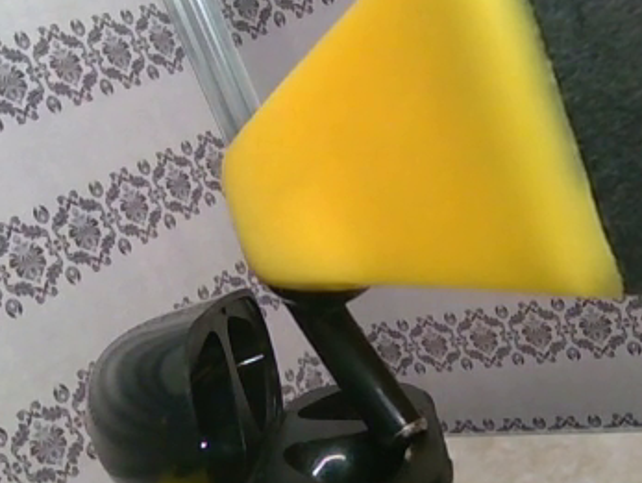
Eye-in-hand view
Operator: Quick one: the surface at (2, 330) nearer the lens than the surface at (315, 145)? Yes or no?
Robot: No.
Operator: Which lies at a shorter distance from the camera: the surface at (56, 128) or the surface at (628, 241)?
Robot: The surface at (628, 241).
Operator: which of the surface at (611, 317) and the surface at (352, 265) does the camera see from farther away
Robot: The surface at (611, 317).
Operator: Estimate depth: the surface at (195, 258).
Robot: 72.8 cm.
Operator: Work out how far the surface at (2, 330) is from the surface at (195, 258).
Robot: 20.7 cm.
